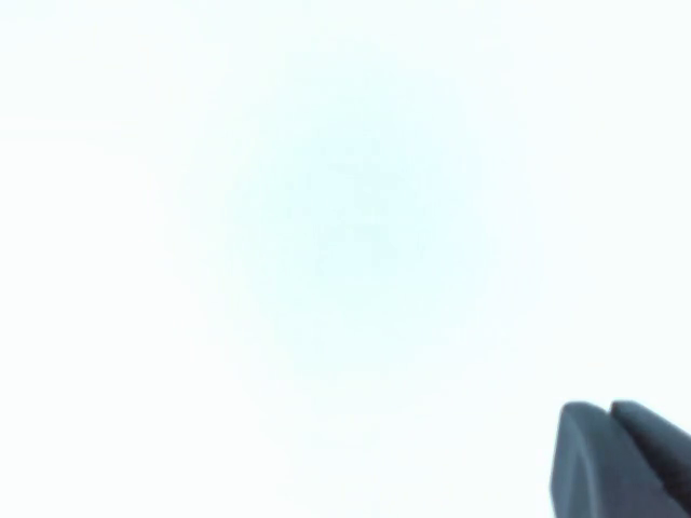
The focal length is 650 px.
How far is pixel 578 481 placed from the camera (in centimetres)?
10.3

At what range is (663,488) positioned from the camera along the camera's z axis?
0.087 m

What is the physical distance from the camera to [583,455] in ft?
0.325

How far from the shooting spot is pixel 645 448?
9.8cm

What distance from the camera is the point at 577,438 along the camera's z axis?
0.105m

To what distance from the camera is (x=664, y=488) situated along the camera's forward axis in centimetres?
8.9
